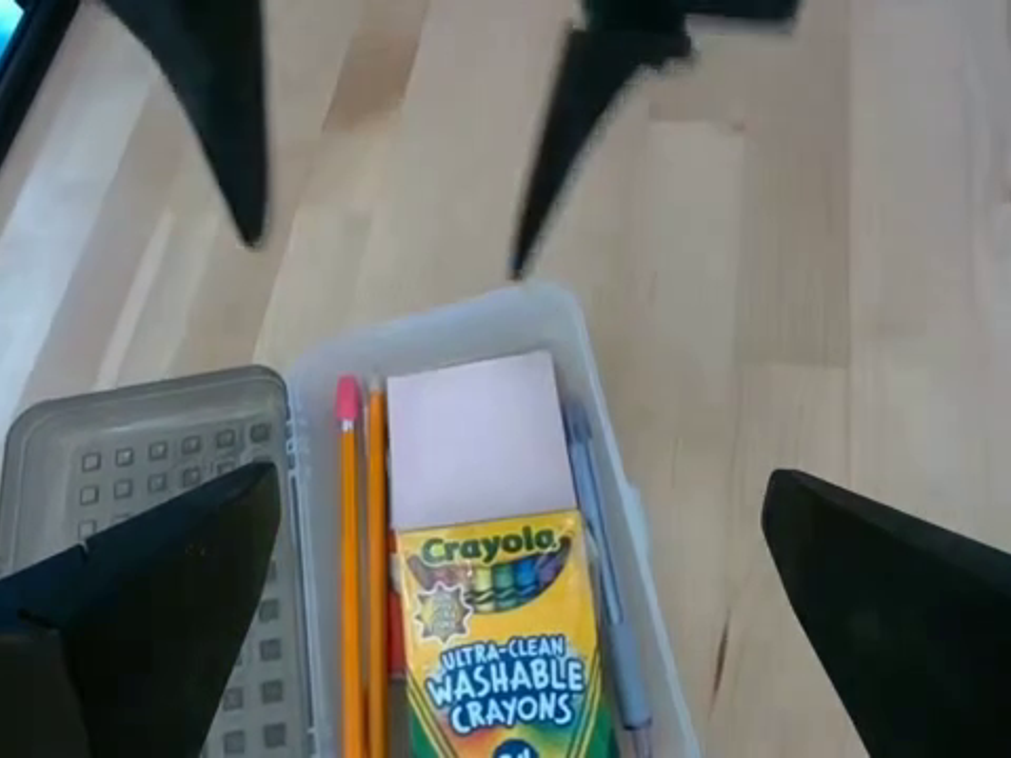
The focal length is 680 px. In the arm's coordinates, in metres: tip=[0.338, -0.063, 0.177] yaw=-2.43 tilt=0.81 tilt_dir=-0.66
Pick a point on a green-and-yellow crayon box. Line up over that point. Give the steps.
Green-and-yellow crayon box: at (498, 630)
Going straight down, the gripper lands at: (579, 616)
Error right in the image ≈ -0.030 m
Error up in the image ≈ -0.004 m
Image right, in the arm's axes = (cos(yaw), sin(yaw)) = (cos(-2.43), sin(-2.43)) = (-0.757, -0.653)
Image up, in the arm's axes = (-sin(yaw), cos(yaw)) = (0.653, -0.757)
Move = error right × image right + error up × image up = -0.030 × (-0.757, -0.653) + (-0.004) × (0.653, -0.757) = (0.020, 0.023) m
Goal = tip + move = (0.338, -0.063) + (0.020, 0.023) = (0.358, -0.040) m
Length of the move = √(0.020² + 0.023²) = 0.030 m
Lined up already (within 0.02 m)? 0.030 ≥ 0.02, so no
